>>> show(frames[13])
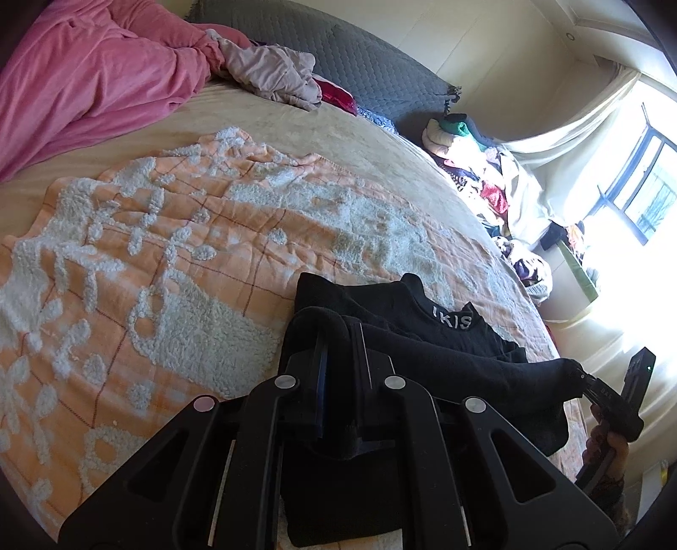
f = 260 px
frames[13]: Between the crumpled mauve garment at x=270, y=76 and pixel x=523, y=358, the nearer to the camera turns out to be pixel x=523, y=358.
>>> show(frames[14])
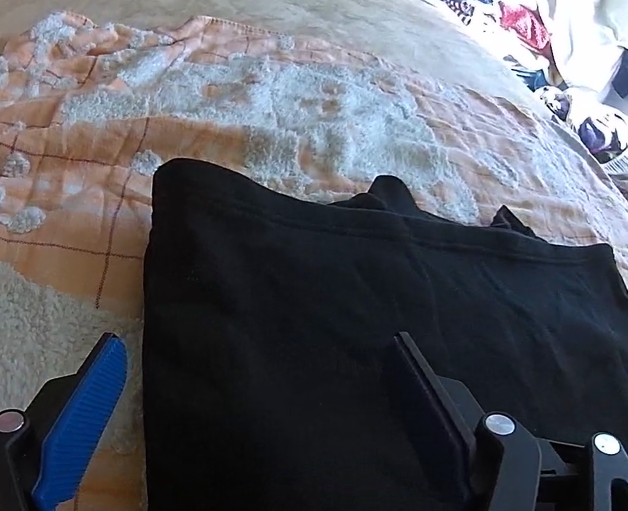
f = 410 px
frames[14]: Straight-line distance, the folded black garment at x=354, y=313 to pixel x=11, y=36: 46 cm.
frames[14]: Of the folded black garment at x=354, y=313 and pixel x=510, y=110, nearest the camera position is the folded black garment at x=354, y=313.
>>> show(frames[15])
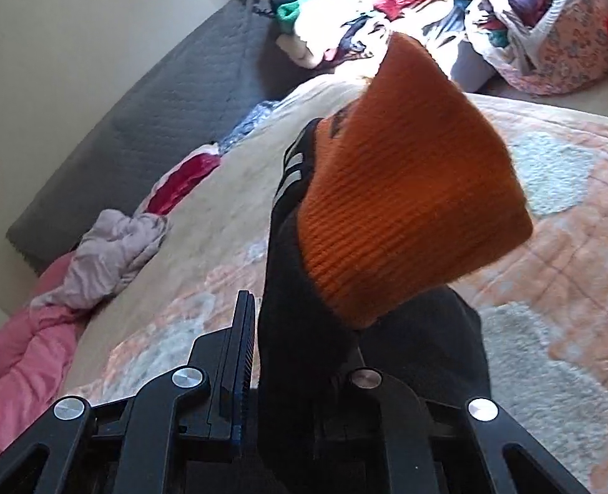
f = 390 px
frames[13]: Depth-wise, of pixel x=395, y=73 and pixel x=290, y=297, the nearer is pixel x=290, y=297.
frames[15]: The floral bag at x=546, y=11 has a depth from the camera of 86 cm.
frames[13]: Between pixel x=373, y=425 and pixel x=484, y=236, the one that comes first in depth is pixel x=373, y=425.
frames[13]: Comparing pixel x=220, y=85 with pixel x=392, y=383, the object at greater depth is pixel x=220, y=85.
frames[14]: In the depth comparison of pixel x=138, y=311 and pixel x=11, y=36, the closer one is pixel x=138, y=311.
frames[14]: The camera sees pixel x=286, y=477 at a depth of 13 cm.
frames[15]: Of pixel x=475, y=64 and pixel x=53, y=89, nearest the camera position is pixel x=475, y=64.
